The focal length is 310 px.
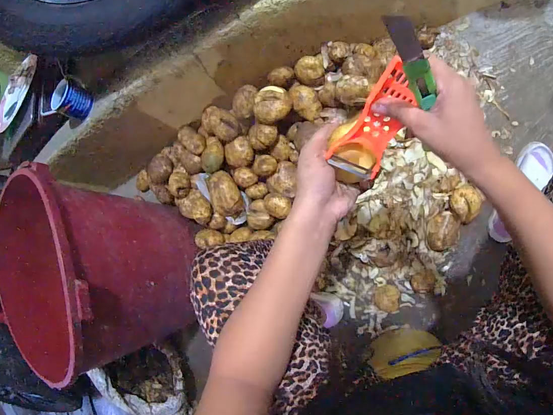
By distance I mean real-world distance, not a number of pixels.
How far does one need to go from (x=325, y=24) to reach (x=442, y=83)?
0.486 meters

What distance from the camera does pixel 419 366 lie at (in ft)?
1.303

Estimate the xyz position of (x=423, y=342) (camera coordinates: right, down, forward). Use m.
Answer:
(0.307, 0.309, 0.585)

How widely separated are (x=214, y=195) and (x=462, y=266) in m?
0.638

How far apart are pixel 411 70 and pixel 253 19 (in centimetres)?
44.7

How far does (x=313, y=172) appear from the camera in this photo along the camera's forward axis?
30.9 cm

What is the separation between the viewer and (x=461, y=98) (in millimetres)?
210

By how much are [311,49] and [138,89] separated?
41.4 centimetres

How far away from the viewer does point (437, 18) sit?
0.634m

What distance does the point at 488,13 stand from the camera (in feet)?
1.972

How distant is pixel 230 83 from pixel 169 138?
0.803 ft

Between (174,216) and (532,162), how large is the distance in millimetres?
873

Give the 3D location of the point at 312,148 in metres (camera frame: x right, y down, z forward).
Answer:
(0.036, -0.060, 0.311)

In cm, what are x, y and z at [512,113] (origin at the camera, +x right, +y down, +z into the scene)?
(58.9, -22.2, 58.9)

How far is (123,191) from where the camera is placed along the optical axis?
962 millimetres

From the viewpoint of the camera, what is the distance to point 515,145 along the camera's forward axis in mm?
591

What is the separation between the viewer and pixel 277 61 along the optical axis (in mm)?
666

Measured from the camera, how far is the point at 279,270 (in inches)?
12.22
